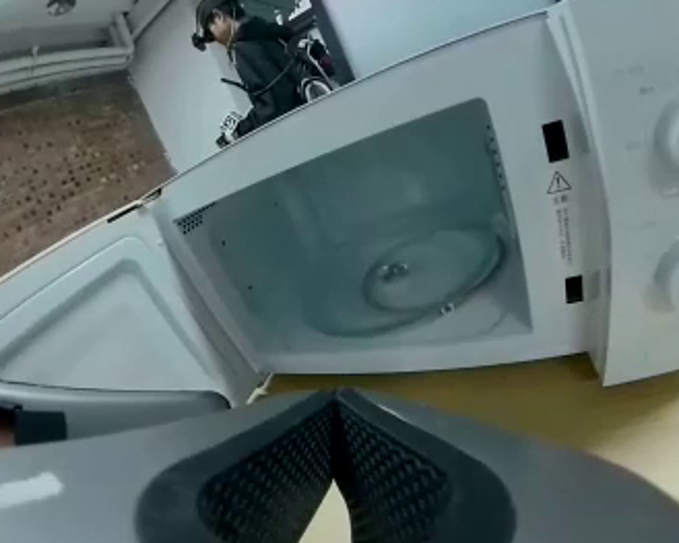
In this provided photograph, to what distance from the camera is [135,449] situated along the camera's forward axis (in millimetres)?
60

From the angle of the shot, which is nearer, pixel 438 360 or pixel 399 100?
pixel 399 100

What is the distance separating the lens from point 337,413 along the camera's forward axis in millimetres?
102

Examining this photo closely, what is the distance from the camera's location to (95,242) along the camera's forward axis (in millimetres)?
218

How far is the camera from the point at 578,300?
18.4 centimetres

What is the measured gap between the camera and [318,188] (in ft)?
1.57

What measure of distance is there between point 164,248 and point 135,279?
0.132 ft

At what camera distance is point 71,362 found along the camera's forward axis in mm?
193

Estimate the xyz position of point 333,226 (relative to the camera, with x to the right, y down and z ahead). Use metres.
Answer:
(-0.010, -0.075, 0.510)

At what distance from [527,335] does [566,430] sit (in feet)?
0.24

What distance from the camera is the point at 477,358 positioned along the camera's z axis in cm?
24.2

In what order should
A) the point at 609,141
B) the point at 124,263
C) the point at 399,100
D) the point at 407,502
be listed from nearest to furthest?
the point at 407,502, the point at 609,141, the point at 399,100, the point at 124,263

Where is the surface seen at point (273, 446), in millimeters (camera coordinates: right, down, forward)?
(-17, 46, 76)

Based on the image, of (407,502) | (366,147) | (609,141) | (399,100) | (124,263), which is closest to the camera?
(407,502)

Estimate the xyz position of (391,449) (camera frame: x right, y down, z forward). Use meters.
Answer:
(0.014, 0.049, 0.080)

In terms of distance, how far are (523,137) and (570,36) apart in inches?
2.29

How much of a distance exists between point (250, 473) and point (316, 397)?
3.7 cm

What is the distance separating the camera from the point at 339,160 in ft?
1.45

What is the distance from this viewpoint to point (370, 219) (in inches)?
18.92

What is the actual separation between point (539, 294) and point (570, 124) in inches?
4.42

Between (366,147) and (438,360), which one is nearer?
(438,360)

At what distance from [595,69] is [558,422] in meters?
0.22

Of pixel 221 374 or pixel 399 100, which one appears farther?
pixel 221 374
